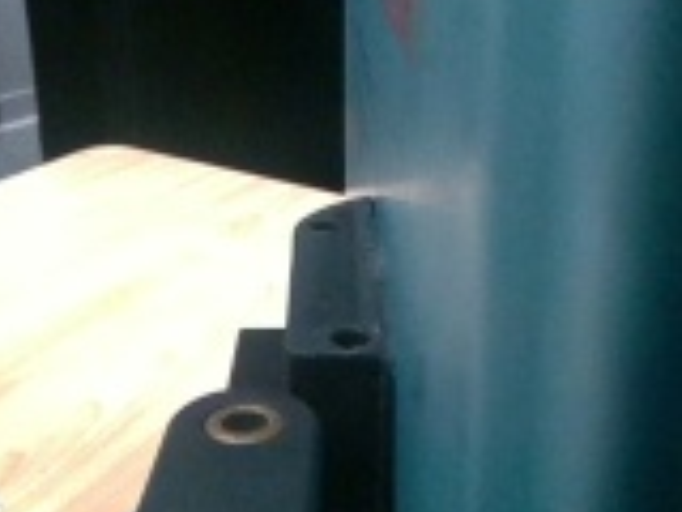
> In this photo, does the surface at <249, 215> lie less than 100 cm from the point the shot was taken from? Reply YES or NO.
YES
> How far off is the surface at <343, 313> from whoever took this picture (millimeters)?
99 mm
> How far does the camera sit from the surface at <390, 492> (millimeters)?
94 mm
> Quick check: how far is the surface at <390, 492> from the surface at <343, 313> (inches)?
0.7 in
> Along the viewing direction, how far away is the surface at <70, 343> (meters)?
0.442 m
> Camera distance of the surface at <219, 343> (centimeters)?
44.6 cm
